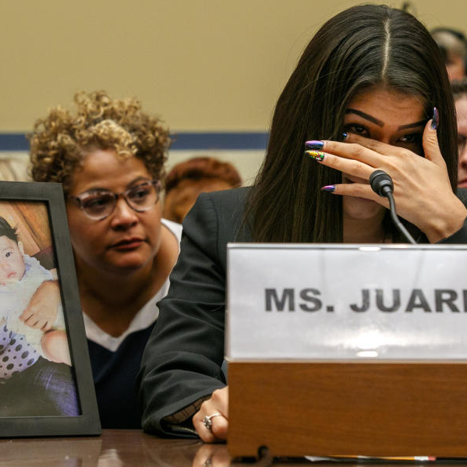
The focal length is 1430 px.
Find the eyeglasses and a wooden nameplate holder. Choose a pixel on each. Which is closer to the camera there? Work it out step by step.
Eyeglasses: at (110, 198), depth: about 221.7 cm
Wooden nameplate holder: at (396, 409), depth: about 120.4 cm
Comparison: 120.4 < 221.7
Answer: wooden nameplate holder
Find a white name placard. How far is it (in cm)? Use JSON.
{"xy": [385, 302], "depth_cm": 122.6}
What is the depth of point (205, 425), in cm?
137.2
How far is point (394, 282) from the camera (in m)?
1.236
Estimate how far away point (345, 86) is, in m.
1.549
